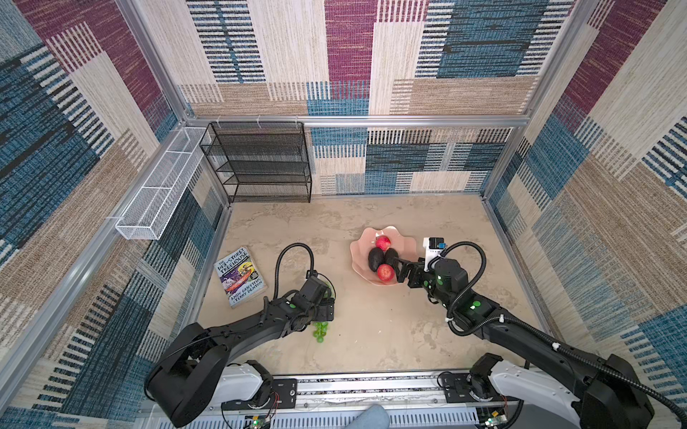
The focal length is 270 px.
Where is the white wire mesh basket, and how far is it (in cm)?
(147, 215), 71.8 cm
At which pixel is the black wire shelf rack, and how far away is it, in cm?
(256, 162), 112.9 cm
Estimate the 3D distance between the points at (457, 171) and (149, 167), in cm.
113.0
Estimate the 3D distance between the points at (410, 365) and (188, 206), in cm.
92.0
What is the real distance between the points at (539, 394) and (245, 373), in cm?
60.4
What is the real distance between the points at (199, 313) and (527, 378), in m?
0.944
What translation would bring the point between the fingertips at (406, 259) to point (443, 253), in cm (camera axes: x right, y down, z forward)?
6.8, -3.2, -12.6
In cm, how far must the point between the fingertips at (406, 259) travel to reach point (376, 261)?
15.5
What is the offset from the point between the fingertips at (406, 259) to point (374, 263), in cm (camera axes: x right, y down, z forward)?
-8.3, 3.3, 14.1
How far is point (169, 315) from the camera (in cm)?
86.4
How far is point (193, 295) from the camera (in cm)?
99.6
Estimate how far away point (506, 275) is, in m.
0.977
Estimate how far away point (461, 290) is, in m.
0.599
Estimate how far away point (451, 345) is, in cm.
83.1
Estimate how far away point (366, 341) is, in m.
0.839
